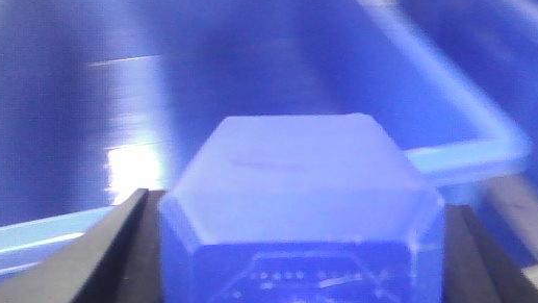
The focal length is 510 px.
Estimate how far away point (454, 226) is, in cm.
10.1
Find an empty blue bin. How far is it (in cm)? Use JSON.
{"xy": [211, 31], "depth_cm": 70.1}
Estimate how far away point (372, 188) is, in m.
0.082
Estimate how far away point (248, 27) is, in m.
0.710
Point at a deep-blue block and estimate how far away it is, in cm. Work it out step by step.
Location: (302, 206)
Edge pixels: (161, 254), (442, 254)
Size in pixels = 442 - 161 = 281 px
Real size ≈ 4.2 cm
Distance from the camera = focal length · real size / size in pixels = 510 · 4.2 / 281 = 7.6 cm
